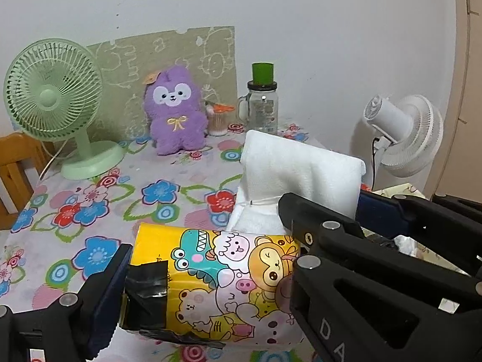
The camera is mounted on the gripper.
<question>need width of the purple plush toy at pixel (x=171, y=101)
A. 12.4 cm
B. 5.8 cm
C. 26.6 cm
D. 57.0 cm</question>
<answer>A. 12.4 cm</answer>
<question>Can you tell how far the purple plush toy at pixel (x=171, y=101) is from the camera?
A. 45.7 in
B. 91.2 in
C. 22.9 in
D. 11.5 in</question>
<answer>C. 22.9 in</answer>
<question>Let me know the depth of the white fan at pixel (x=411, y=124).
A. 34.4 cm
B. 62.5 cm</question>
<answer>B. 62.5 cm</answer>
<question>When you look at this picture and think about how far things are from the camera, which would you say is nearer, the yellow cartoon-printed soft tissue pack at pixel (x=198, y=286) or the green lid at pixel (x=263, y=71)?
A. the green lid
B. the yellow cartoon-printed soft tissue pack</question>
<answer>B. the yellow cartoon-printed soft tissue pack</answer>
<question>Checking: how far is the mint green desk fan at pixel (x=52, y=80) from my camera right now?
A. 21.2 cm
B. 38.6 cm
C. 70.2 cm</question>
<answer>B. 38.6 cm</answer>
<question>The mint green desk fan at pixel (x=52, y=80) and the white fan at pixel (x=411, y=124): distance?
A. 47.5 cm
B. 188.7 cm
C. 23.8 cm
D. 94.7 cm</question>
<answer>D. 94.7 cm</answer>
